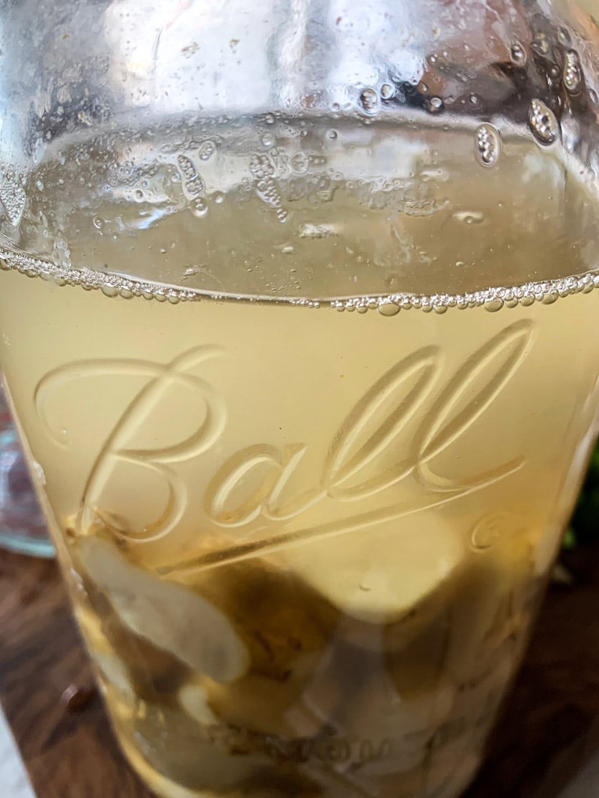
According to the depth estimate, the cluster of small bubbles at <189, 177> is 22.6 cm from the camera.
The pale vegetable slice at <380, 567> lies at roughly 21.2 cm from the camera.
